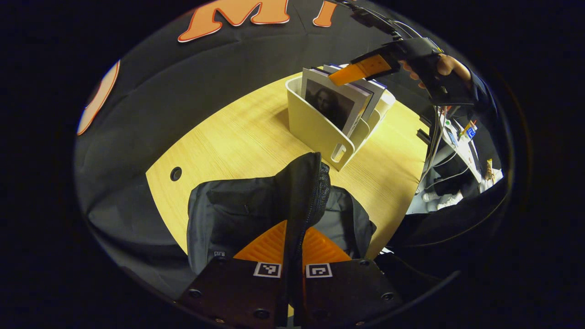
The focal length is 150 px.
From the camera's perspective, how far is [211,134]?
1.558 feet

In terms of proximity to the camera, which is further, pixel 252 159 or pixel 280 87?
pixel 280 87

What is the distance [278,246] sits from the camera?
0.092 m

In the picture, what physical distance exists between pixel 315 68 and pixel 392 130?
435mm

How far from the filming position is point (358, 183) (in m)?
0.389

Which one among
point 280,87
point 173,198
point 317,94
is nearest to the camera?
point 317,94

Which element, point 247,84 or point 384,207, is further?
point 247,84

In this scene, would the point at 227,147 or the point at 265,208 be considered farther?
the point at 227,147

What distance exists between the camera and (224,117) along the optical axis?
1.671 ft

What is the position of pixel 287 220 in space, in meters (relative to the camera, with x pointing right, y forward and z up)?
(-0.004, 0.128, -0.055)

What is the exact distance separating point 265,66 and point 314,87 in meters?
0.336

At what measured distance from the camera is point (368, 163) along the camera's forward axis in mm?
416

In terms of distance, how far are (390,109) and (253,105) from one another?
632mm

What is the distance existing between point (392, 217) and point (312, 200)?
38.0cm

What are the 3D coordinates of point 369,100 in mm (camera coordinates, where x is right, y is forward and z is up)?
(153, 229, 151)

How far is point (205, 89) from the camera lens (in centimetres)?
36.6

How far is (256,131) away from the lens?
47.4 cm

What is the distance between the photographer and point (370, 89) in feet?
0.841

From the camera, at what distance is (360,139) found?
0.360 metres

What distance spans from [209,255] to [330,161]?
0.423m

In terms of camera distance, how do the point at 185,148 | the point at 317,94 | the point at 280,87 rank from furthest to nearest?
the point at 280,87
the point at 185,148
the point at 317,94

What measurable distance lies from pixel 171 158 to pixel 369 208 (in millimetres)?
725

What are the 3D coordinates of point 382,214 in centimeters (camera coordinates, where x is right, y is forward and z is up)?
(26.4, 34.5, -15.2)
